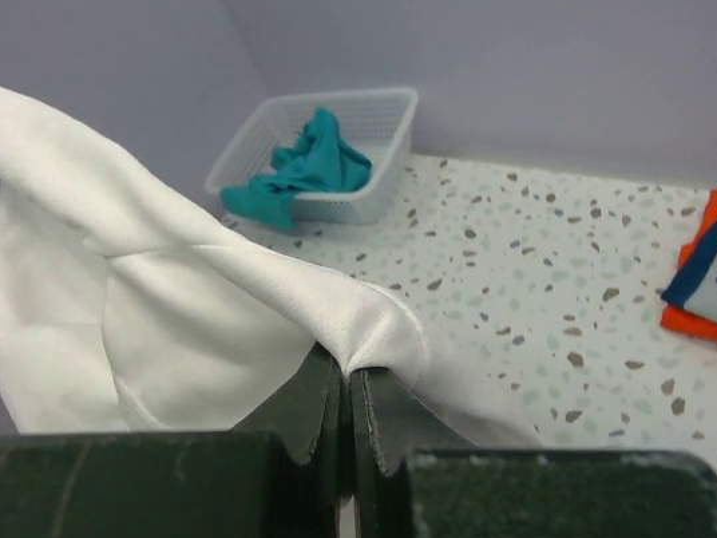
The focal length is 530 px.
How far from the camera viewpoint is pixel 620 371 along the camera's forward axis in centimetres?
59.8

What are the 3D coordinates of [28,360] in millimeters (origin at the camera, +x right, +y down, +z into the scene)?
(-152, 42, 238)

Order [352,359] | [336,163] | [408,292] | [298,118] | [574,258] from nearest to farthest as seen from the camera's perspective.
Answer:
[352,359] → [574,258] → [408,292] → [336,163] → [298,118]

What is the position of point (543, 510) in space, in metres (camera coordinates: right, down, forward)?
(0.011, 0.014, 0.030)

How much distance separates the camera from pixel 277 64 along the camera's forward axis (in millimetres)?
1025

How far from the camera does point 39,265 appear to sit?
24.7 cm

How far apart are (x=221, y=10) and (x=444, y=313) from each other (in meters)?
0.699

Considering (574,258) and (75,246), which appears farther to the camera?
(574,258)

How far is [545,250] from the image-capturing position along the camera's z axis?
73.1 centimetres

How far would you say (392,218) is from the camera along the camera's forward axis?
873 mm

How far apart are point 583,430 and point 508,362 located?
11.6 cm

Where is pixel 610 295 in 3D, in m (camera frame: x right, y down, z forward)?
(0.316, 0.033, 0.659)

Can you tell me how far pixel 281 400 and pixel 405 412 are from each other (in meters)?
0.022

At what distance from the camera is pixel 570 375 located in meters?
0.615

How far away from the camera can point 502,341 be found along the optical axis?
67.0 cm

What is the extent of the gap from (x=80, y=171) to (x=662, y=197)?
0.739 meters

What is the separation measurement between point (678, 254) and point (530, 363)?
0.770ft

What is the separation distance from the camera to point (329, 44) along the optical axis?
90.7 cm

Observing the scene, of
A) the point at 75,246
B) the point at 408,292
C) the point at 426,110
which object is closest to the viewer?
the point at 75,246

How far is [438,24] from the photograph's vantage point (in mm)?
763

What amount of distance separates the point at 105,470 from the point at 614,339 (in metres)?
0.676

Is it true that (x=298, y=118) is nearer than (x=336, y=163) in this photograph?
No

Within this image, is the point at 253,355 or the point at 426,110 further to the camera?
the point at 426,110
